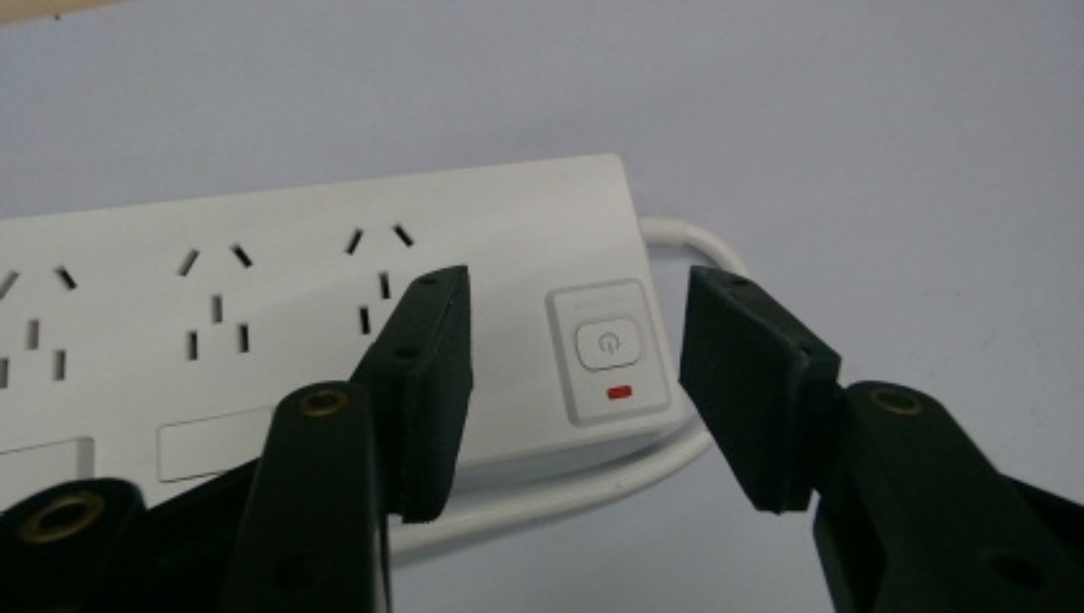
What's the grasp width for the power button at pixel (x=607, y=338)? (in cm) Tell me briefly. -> The power button at pixel (x=607, y=338) is roughly 1.7 cm across.
